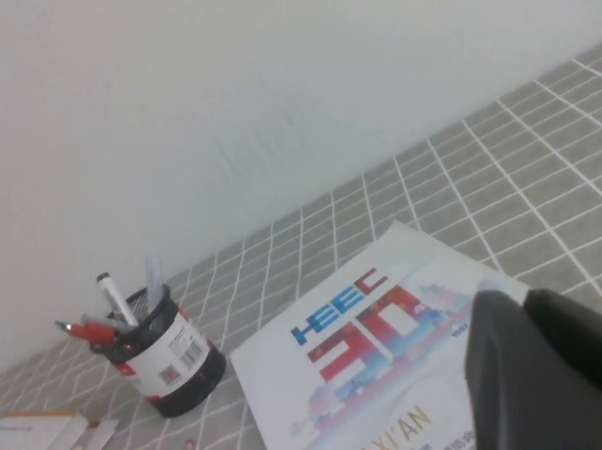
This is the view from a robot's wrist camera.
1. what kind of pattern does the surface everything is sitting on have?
it has a grid of lines that split it into rectangles.
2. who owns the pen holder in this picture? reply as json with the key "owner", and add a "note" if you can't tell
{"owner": null, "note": "can't tell who owns it from a photo"}
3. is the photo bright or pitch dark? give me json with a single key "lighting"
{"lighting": "bright"}
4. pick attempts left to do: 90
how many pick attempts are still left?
there are 90 pick attempts left.
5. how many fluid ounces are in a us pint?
16 fluid ounces
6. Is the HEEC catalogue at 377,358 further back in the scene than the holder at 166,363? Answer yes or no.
no
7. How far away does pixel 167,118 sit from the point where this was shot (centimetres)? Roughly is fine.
77
